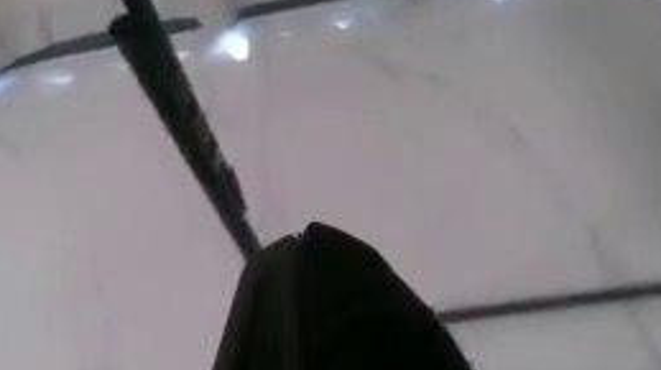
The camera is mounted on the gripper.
> How far does the point at (x=136, y=113) lie from the point of view of this shot?
A) 161 centimetres B) 254 centimetres C) 102 centimetres
A
> How far does the point at (x=82, y=151) lie from the point of view of this shot?
A) 247 centimetres B) 385 centimetres C) 102 centimetres D) 158 centimetres
D
> How far does the point at (x=453, y=151) lie from the point of view of this shot?
A) 34 centimetres B) 144 centimetres C) 55 centimetres D) 89 centimetres
B
> How far does the point at (x=85, y=261) lie from the point of view of this shot?
A) 144 centimetres B) 86 centimetres
A
> How far does the point at (x=419, y=128) lie from the point of view of this shot?
A) 147 centimetres B) 67 centimetres C) 100 centimetres
A
> How far does the point at (x=248, y=95) lie from the point of view of this shot?
A) 91 centimetres B) 160 centimetres C) 493 centimetres D) 281 centimetres
B
> Tell me how far into the scene the point at (x=297, y=200) sits, measured from the camera.
A) 206 centimetres B) 295 centimetres C) 144 centimetres D) 422 centimetres
C
